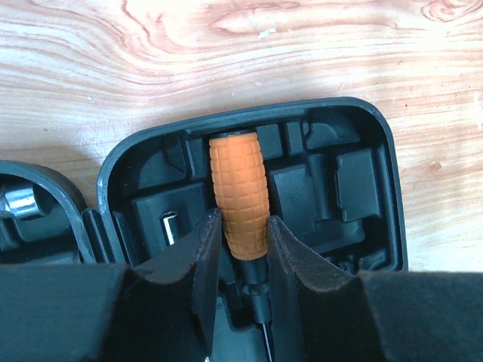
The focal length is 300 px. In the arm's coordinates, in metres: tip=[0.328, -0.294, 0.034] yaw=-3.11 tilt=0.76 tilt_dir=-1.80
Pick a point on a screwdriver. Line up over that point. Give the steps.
Screwdriver: at (239, 197)
Where the gripper would land: (244, 220)
Error right in the picture ≈ -0.006 m
Error up in the picture ≈ 0.014 m
Picture right, in the arm's axes = (cos(yaw), sin(yaw)) = (cos(-3.11), sin(-3.11)) = (-1.000, -0.032)
Picture up, in the arm's axes = (-sin(yaw), cos(yaw)) = (0.032, -1.000)
Move = error right * picture right + error up * picture up = -0.006 * (-1.000, -0.032) + 0.014 * (0.032, -1.000) = (0.006, -0.014) m
Goal = tip + move = (0.328, -0.294) + (0.006, -0.014) = (0.334, -0.308) m
Distance to move = sqrt(0.006^2 + (-0.014)^2) = 0.015 m
Lined up before the move (within 0.02 m)? 0.015 < 0.02, so yes
